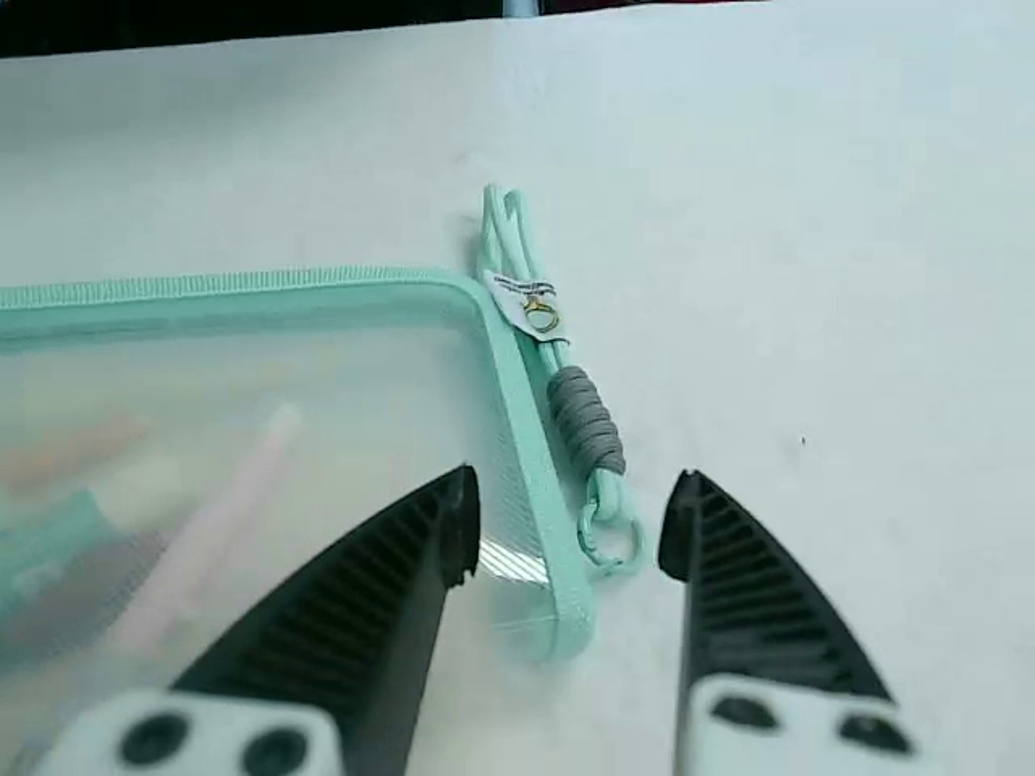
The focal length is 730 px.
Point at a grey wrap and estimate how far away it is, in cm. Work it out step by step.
Location: (584, 421)
Edge pixels: (562, 434), (609, 413)
Size in the image = √((609 − 562)² + (434 − 413)²) = 51 px
Actual size ≈ 1.5 cm
Distance = focal length × actual size ÷ size in the image = 730 × 1.5 ÷ 51 = 21.5 cm
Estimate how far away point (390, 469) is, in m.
0.220
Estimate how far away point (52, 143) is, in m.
0.316
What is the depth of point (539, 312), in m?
0.241
